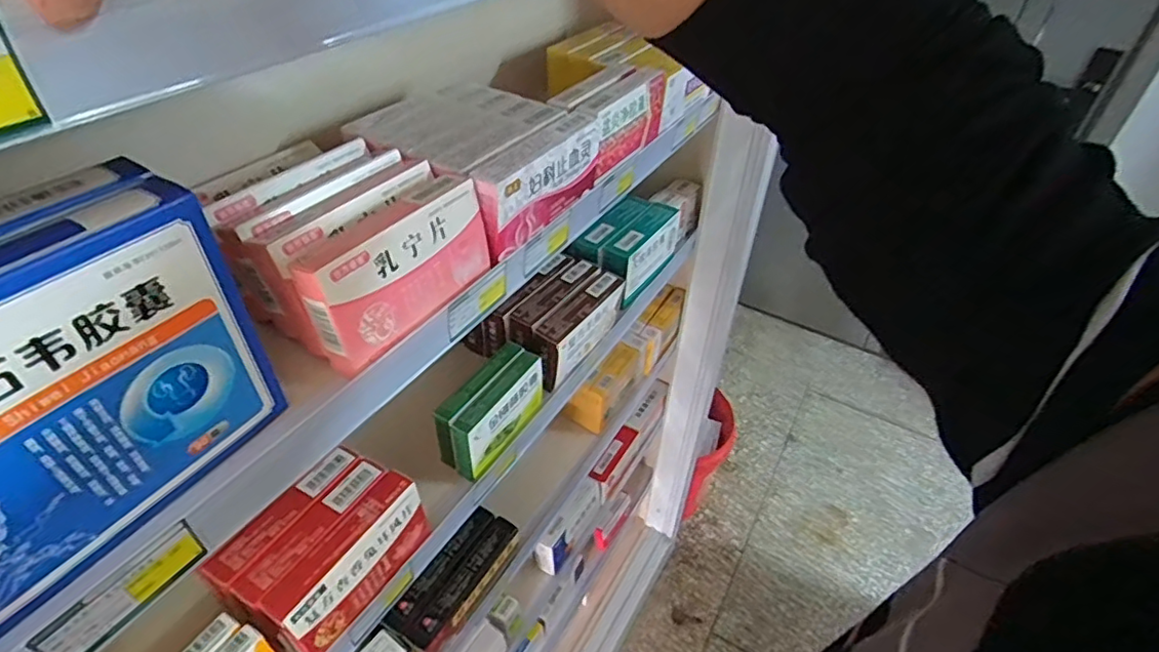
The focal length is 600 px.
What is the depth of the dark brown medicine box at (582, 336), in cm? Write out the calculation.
Opposite edges: (622, 280), (542, 362)
Real span ≈ 13.4 cm
Span in pixels = √((622 − 542)² + (362 − 280)²) = 115 px
Distance from the camera = focal length × real span ÷ span in pixels = 600 × 13.4 ÷ 115 = 69.9 cm
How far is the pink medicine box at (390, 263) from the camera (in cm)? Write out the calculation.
Opposite edges: (308, 330), (477, 200)
Real span ≈ 14.2 cm
Span in pixels = √((477 − 308)² + (330 − 200)²) = 213 px
Distance from the camera = focal length × real span ÷ span in pixels = 600 × 14.2 ÷ 213 = 40.0 cm
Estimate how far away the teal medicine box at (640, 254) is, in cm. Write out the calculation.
Opposite edges: (677, 209), (623, 305)
Real span ≈ 15.0 cm
Span in pixels = √((677 − 623)² + (305 − 209)²) = 110 px
Distance from the camera = focal length × real span ÷ span in pixels = 600 × 15.0 ÷ 110 = 81.8 cm
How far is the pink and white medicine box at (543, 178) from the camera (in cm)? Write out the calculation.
Opposite edges: (483, 220), (600, 135)
Real span ≈ 11.8 cm
Span in pixels = √((600 − 483)² + (220 − 135)²) = 145 px
Distance from the camera = focal length × real span ÷ span in pixels = 600 × 11.8 ÷ 145 = 48.8 cm
